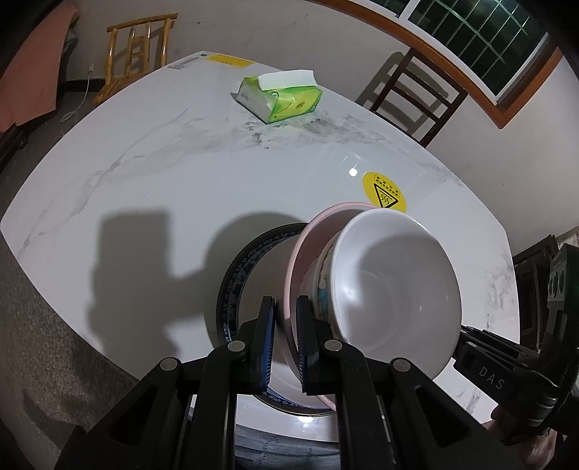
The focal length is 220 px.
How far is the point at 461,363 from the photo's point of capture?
0.304ft

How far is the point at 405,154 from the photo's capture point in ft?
1.520

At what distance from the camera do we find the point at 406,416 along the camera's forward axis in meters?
0.044

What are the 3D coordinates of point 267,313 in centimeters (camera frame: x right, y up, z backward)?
(-1.0, -3.3, -10.4)

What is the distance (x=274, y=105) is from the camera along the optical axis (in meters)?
0.311

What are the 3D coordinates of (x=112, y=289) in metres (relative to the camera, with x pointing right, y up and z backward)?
(-0.183, -0.046, -0.175)

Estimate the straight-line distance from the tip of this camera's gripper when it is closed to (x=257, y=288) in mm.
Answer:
56

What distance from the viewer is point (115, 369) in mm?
143

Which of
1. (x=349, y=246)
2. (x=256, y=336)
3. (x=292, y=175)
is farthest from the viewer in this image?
(x=292, y=175)

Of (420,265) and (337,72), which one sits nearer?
(420,265)

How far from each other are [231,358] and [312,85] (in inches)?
17.46

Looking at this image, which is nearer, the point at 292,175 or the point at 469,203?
the point at 292,175

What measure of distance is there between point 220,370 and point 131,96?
1.698ft

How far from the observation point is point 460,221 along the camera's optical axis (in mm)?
432

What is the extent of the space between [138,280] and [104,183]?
15.2cm

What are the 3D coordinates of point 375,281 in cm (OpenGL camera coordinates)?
(7.1, -2.9, -17.1)

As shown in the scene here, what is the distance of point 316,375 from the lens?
6.7cm

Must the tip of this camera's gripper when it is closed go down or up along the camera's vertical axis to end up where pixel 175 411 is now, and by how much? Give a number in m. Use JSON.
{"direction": "down", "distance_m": 0.016}

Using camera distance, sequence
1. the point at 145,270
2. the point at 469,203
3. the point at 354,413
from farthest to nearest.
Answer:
1. the point at 469,203
2. the point at 145,270
3. the point at 354,413

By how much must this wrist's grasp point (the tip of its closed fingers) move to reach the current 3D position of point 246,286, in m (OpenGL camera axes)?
(-0.035, 0.001, -0.052)

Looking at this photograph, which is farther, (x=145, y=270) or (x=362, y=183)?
(x=362, y=183)

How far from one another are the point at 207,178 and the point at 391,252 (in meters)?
0.230

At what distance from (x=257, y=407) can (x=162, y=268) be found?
169 millimetres

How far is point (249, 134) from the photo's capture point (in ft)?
1.055

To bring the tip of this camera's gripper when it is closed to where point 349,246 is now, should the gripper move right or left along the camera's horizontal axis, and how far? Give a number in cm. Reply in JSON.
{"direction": "right", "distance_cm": 4.3}

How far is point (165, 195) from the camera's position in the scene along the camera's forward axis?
237 mm

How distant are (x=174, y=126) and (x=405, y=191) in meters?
0.434
